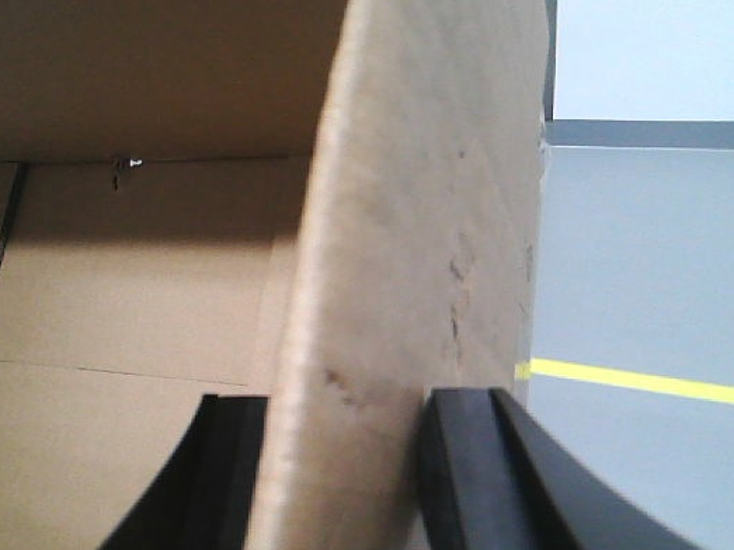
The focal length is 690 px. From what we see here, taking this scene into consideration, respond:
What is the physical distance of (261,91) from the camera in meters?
0.31

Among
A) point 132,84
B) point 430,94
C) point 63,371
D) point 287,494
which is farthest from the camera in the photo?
point 63,371

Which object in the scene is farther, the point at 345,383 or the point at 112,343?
the point at 112,343

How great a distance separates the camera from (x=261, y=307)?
363 millimetres

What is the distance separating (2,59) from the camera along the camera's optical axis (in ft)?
1.00

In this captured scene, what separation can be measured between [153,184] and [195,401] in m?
0.14

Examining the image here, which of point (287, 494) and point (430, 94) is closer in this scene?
point (287, 494)

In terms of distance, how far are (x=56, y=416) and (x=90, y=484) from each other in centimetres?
4.5

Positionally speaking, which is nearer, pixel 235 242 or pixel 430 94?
pixel 430 94

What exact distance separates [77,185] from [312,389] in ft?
1.30

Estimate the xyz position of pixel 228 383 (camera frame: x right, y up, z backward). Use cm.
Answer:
(-7.2, -5.6, -35.6)

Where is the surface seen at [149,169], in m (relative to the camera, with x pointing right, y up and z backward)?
(-0.134, 0.065, -0.416)

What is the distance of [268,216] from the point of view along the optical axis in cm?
38.1

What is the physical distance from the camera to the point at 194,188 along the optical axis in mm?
401

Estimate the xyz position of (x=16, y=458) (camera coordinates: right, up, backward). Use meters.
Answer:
(-0.195, -0.102, -0.382)

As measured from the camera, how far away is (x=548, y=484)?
8.1 centimetres

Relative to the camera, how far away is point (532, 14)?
0.20m

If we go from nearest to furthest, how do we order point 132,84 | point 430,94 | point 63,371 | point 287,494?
point 287,494 → point 430,94 → point 132,84 → point 63,371

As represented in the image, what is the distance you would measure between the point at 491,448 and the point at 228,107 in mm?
272

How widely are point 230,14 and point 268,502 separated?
0.716 ft

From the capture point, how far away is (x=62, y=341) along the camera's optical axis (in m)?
0.40

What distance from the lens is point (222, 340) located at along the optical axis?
36.5 cm

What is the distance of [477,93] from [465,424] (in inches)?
2.91
